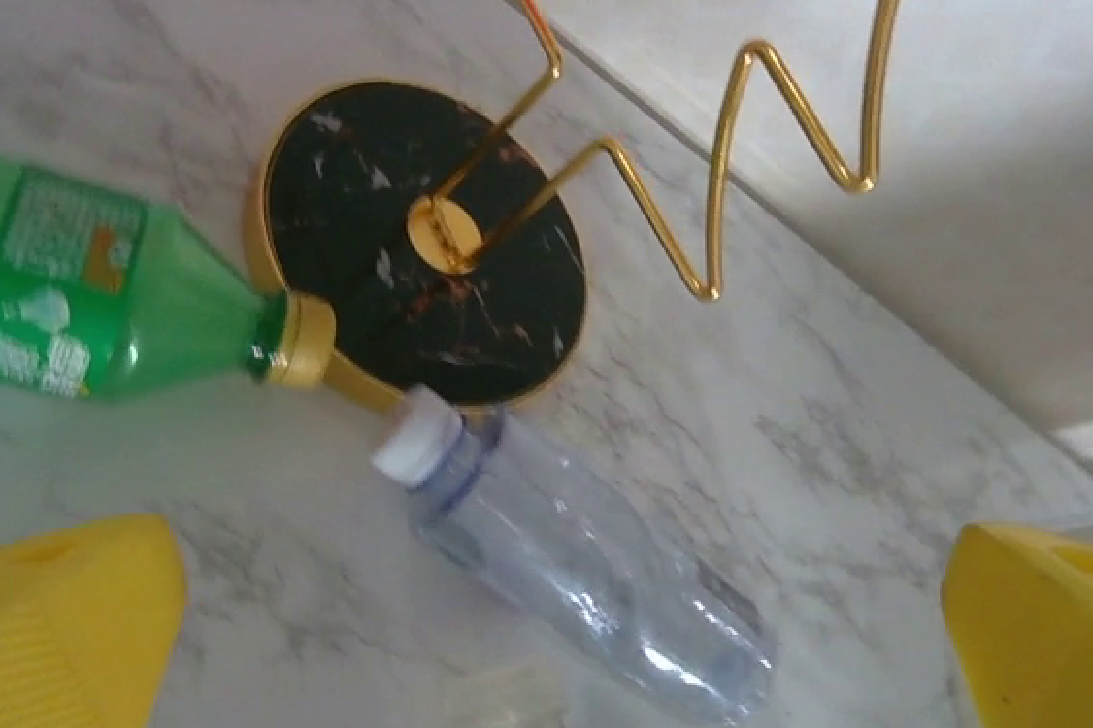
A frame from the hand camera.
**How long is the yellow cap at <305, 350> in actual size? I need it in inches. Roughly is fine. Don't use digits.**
one inch

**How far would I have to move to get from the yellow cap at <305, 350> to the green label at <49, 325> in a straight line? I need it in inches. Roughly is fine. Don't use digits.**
three inches

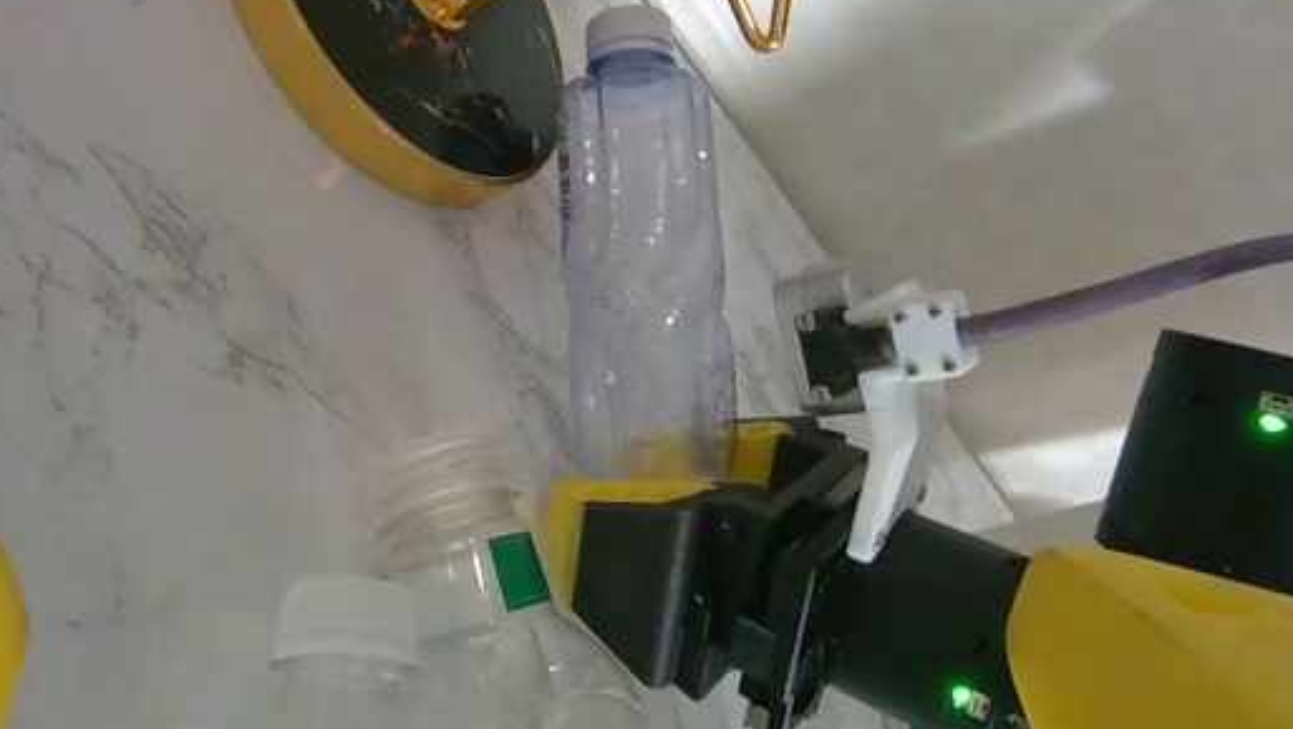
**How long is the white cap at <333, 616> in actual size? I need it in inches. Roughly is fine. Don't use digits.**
one inch

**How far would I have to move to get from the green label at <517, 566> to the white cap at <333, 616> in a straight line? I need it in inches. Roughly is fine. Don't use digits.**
two inches

